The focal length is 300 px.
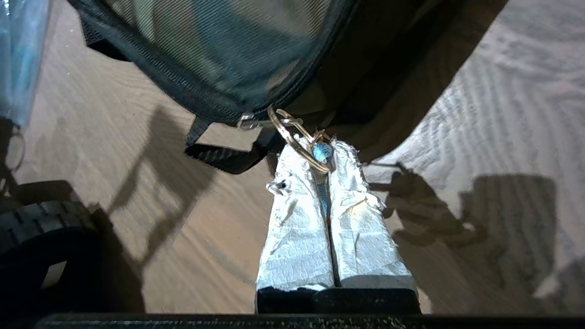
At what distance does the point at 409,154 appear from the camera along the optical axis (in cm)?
25.1

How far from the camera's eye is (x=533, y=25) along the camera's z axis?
0.210 m

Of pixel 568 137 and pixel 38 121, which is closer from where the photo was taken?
pixel 568 137

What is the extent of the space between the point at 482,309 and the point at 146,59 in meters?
0.295

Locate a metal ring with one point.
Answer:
(294, 136)

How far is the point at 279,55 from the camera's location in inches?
4.82

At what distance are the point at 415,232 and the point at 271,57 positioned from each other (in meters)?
0.198

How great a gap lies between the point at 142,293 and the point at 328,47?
0.441 m

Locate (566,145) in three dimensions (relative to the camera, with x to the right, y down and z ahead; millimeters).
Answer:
(190, -15, 203)

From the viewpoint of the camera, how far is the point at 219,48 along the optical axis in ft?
0.444

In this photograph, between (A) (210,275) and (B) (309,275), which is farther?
(A) (210,275)

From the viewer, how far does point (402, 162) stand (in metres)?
0.254

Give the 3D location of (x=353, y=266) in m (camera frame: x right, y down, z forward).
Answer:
(0.015, 0.026, 0.076)

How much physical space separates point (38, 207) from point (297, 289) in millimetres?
470

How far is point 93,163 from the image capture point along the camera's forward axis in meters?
0.461

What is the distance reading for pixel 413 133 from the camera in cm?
25.0

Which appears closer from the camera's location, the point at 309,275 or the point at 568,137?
the point at 309,275

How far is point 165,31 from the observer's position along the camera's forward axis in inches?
5.91
